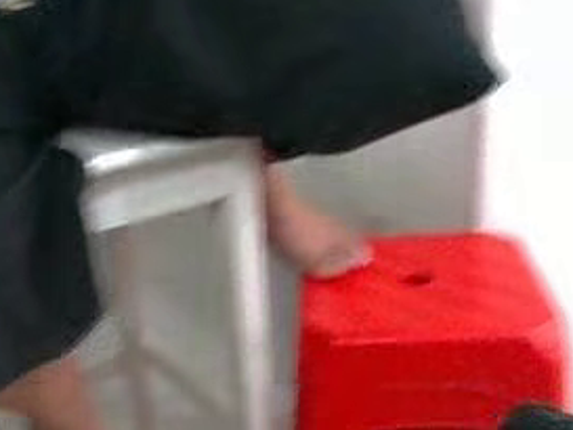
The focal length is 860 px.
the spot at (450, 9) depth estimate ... 61.7 cm.
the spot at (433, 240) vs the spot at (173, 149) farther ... The spot at (433, 240).
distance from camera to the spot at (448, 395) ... 81.3 cm.
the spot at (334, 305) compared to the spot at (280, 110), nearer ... The spot at (280, 110).
